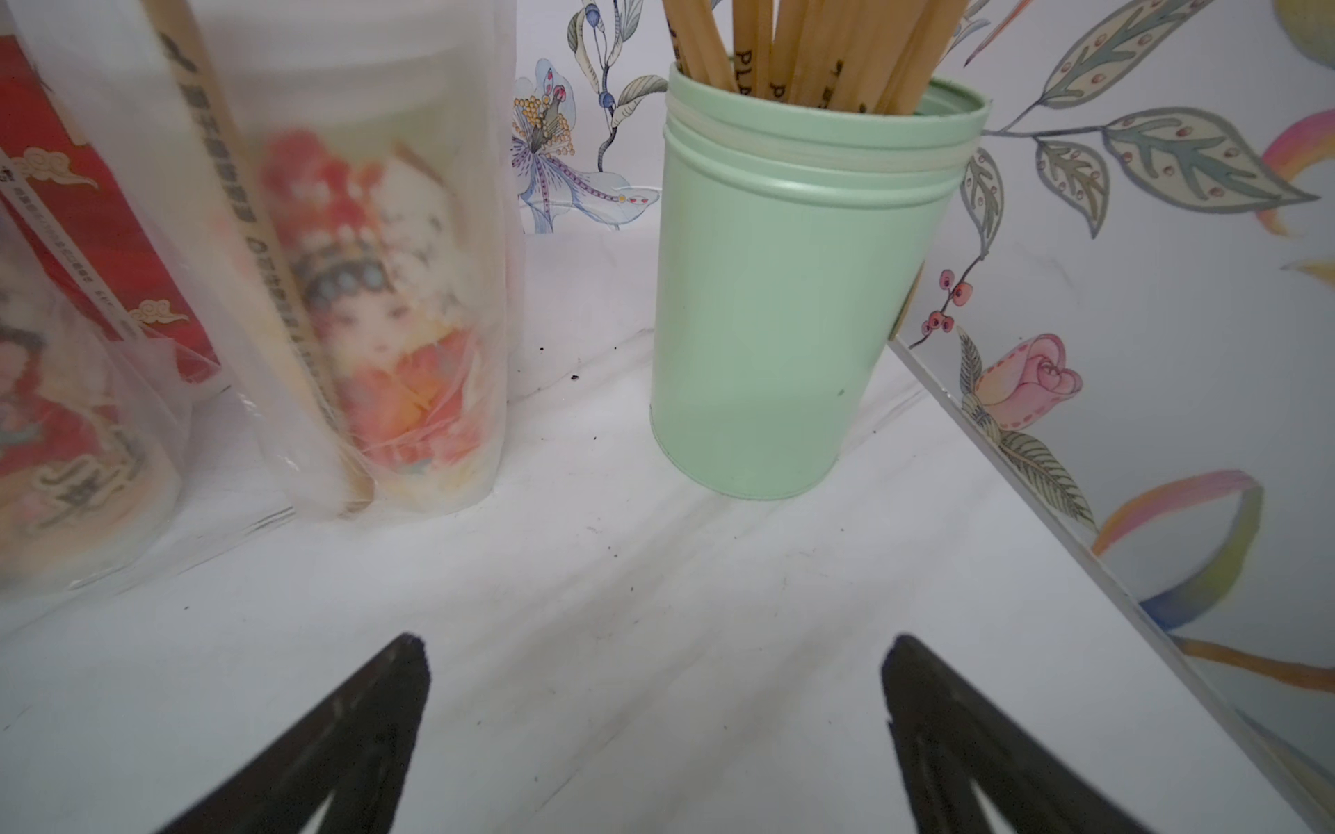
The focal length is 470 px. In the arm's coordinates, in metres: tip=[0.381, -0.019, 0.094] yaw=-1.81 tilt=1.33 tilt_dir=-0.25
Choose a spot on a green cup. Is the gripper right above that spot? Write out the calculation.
Green cup: at (787, 290)
Where the gripper would land: (640, 780)
Offset right in the picture ≈ 0.044 m
Offset up in the picture ≈ 0.110 m
Picture right, in the arm's axes = (cos(yaw), sin(yaw)) = (cos(-1.81), sin(-1.81)) = (-0.237, -0.972)
Picture up, in the arm's axes = (-sin(yaw), cos(yaw)) = (0.972, -0.237)
Move = offset right × picture right + offset up × picture up = 0.044 × (-0.237, -0.972) + 0.110 × (0.972, -0.237) = (0.096, -0.069) m
New position = tip + move = (0.381, -0.019) + (0.096, -0.069) = (0.477, -0.088) m
Distance to move = √(0.096² + (-0.069)²) = 0.118 m
Lined up (within 0.02 m)? 0.118 ≥ 0.02, so no
